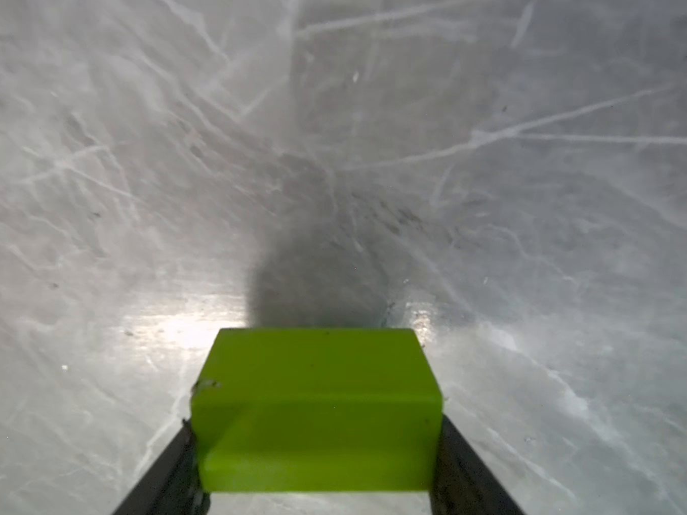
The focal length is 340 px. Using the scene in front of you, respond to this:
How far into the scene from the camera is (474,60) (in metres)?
0.101

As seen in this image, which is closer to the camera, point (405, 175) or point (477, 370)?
point (405, 175)

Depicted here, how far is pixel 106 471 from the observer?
0.465 ft

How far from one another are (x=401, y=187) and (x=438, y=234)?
0.020 meters

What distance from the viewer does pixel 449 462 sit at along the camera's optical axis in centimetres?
8.3

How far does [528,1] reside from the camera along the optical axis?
0.317 feet

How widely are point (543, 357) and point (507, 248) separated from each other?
0.044 metres

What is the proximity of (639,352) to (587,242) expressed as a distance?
48mm

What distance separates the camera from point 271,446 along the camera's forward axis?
85 mm

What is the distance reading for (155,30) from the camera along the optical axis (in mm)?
92

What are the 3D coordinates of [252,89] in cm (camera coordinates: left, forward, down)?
(2.8, 9.9, -4.8)

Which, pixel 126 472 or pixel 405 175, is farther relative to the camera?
pixel 126 472

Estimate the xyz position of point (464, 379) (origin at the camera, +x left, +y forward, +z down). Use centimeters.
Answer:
(-4.5, 13.5, 4.3)

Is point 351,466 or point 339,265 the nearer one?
point 351,466

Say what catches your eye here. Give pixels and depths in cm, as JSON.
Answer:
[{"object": "green bar", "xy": [311, 378], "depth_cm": 8.7}]

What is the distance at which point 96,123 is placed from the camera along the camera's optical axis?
99 millimetres

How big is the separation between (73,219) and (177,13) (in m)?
0.071

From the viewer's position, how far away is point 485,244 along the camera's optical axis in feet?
0.390
